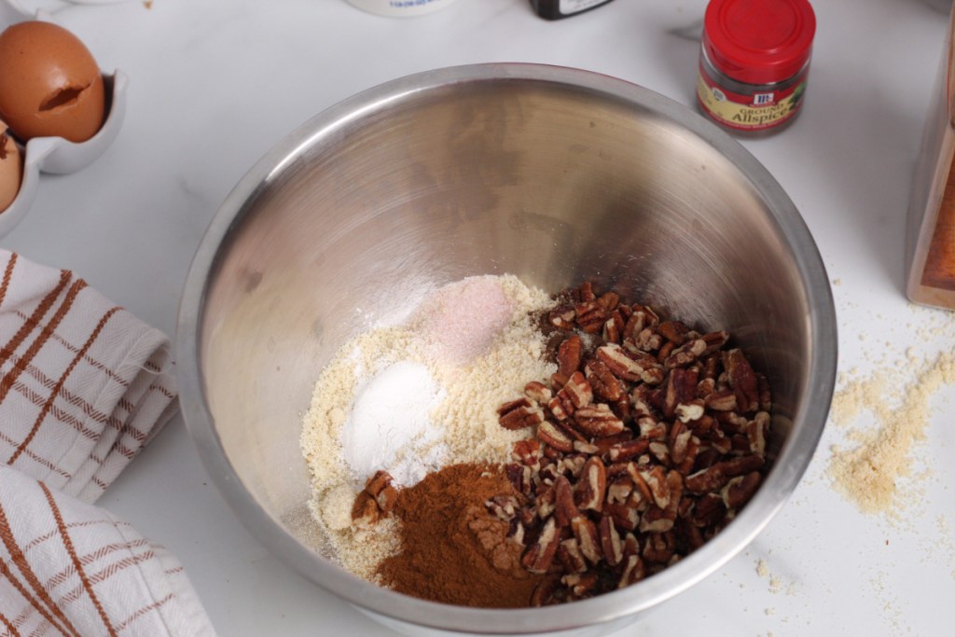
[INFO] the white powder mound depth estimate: 0.57 meters
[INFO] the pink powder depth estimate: 0.59 meters
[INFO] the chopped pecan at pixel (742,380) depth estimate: 0.54 meters
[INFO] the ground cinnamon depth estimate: 0.53 meters
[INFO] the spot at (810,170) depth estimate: 0.62 meters
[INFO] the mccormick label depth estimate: 0.60 meters
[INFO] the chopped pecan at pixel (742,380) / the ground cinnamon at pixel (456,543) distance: 0.11 meters
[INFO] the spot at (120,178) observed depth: 0.63 meters
